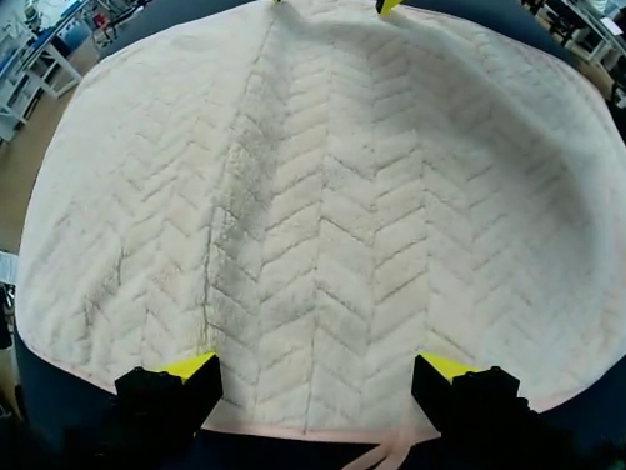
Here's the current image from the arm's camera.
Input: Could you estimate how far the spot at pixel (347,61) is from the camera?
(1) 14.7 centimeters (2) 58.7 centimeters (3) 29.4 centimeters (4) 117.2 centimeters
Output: 1
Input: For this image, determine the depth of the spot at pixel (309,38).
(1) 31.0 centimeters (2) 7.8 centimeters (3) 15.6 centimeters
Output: 3
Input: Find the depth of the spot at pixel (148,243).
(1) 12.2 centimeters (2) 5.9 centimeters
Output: 1
